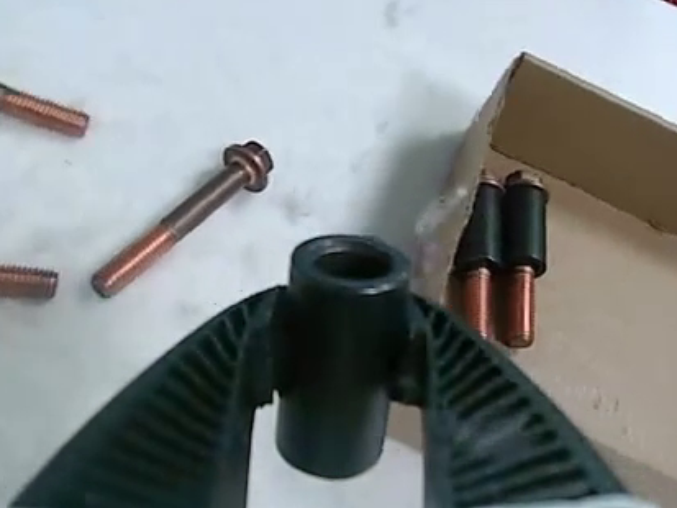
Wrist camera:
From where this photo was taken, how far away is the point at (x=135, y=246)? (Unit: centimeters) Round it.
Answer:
24 centimetres
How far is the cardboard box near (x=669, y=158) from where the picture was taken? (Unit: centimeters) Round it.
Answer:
29 centimetres
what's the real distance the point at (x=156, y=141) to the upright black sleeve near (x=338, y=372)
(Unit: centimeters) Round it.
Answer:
17 centimetres
